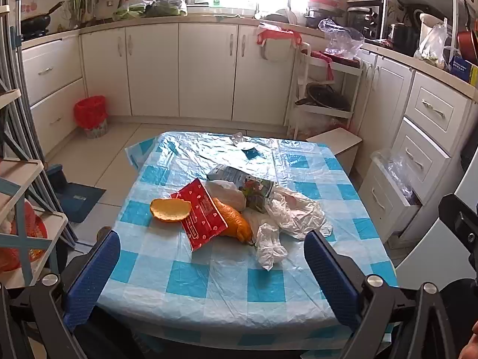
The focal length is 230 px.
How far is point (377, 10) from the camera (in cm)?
91.5
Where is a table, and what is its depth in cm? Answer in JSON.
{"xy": [212, 283], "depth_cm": 29.6}
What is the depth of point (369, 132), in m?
1.016
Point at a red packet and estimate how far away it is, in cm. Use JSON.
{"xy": [203, 214], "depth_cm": 37.4}
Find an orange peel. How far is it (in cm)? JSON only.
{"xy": [170, 210], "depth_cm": 39.2}
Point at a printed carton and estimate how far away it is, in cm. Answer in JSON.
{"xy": [242, 184], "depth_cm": 40.5}
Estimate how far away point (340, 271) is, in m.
0.073
